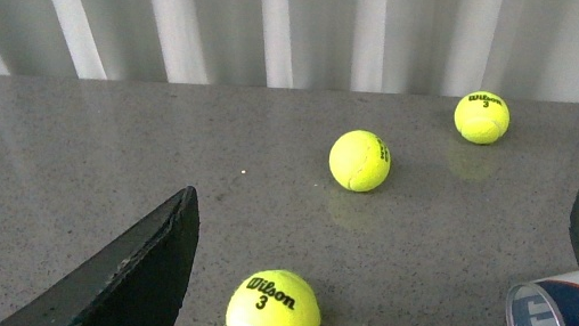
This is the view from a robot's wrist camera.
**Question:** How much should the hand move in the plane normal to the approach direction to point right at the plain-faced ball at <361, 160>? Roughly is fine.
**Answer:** Right: 2 cm, then down: 22 cm.

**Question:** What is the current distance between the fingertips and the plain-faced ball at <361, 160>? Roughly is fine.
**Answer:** 38 cm.

